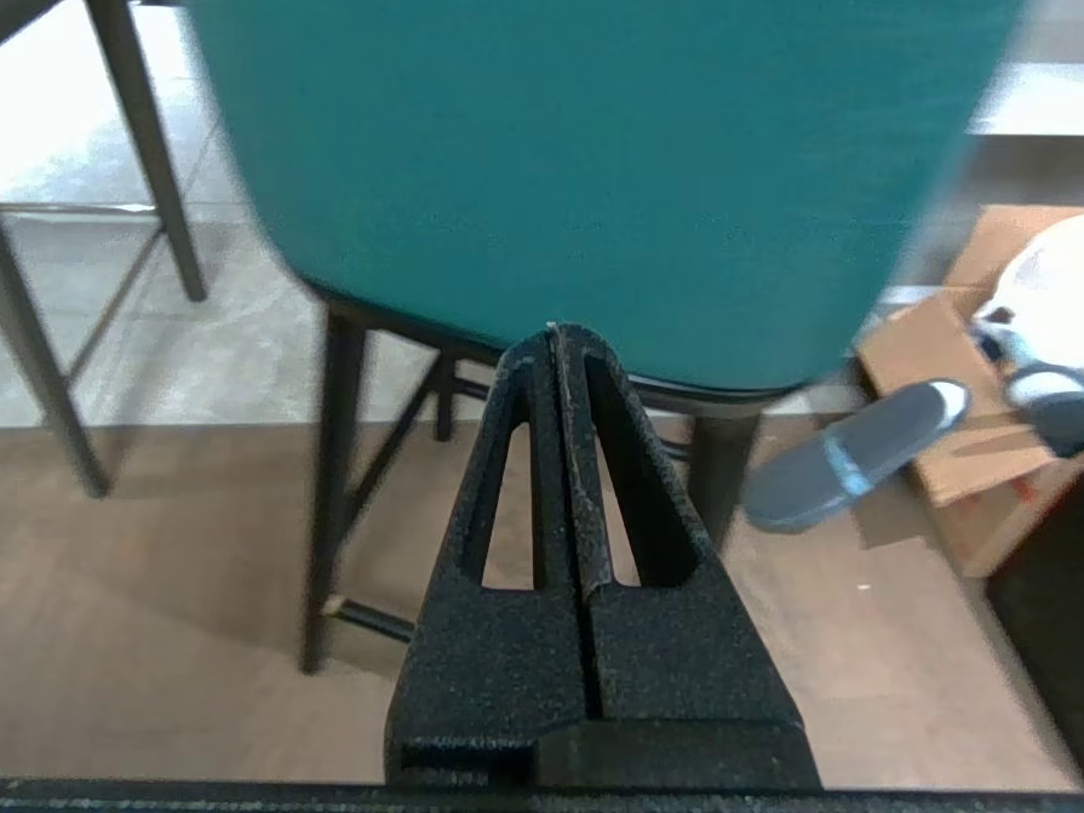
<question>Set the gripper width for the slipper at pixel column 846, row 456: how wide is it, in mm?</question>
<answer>approximately 94 mm</answer>
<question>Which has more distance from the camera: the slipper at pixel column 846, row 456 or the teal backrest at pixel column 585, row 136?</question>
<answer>the slipper</answer>
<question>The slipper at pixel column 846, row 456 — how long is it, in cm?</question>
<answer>approximately 29.7 cm</answer>
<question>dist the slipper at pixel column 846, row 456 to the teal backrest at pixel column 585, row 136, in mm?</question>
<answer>approximately 781 mm</answer>
